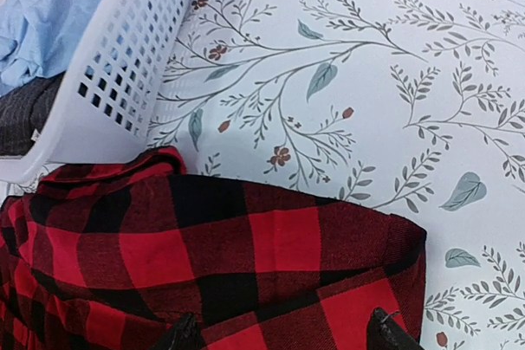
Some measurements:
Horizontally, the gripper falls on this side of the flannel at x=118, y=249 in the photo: right
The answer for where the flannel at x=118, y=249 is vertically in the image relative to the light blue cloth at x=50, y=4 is down.
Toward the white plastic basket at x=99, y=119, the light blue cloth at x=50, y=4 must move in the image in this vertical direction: down.
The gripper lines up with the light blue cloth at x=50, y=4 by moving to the left.
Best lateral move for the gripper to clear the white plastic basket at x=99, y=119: right.
